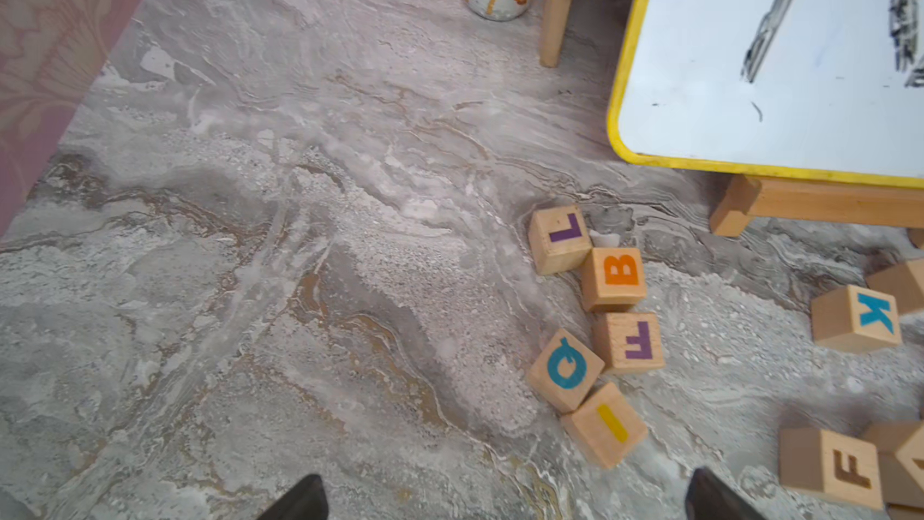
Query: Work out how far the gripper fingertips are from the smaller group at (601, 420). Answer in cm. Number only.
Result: 10.3
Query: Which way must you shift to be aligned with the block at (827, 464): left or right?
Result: right
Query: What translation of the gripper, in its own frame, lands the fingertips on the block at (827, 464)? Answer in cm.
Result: right: 16.2 / down: 7.4 / forward: 6.4
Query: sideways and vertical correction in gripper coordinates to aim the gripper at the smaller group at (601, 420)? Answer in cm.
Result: right: 4.7 / down: 5.5
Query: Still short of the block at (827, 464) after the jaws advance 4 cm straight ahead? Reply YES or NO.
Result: YES
